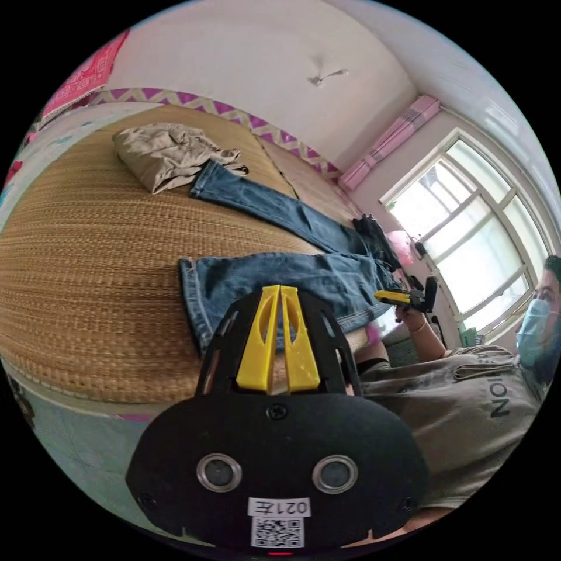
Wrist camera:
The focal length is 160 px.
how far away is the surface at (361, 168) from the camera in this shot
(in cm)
roughly 206.4 centimetres
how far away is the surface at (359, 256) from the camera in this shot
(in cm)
roughly 78.3 centimetres
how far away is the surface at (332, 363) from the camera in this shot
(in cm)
roughly 6.8 centimetres
